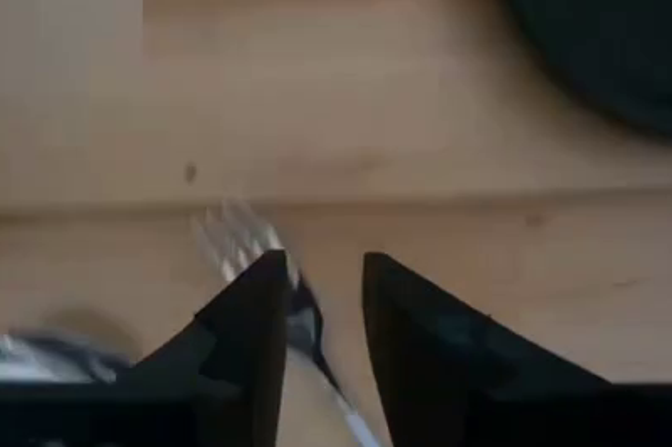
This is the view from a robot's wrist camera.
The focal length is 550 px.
When listing objects in order starting from the image's left edge, does the spoon @ (51, 358) come after or before the gripper?
Before
If I exchange the positions of the fork @ (242, 241) and the spoon @ (51, 358), which way does the fork @ (242, 241) travel in this photo, right or left?
Left
If you spun the picture half a turn, which of the fork @ (242, 241) or the spoon @ (51, 358) would sit higher in the frame?
The spoon
With a dark bar growing down from the image's top, would the spoon @ (51, 358) stay uncovered longer than the fork @ (242, 241)?
Yes
